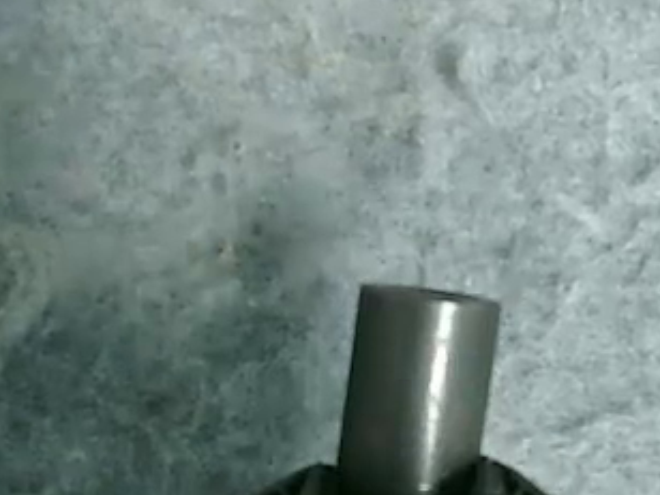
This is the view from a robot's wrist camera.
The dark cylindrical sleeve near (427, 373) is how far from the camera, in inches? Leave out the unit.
4.7
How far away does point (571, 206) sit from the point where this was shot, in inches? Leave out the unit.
7.3
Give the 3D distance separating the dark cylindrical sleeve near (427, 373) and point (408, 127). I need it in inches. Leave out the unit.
3.1
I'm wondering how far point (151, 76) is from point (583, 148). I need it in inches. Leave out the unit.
3.3
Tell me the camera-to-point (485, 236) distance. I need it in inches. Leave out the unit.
7.2
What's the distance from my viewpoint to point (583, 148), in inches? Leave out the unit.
7.5
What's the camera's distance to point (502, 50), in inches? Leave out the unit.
7.7
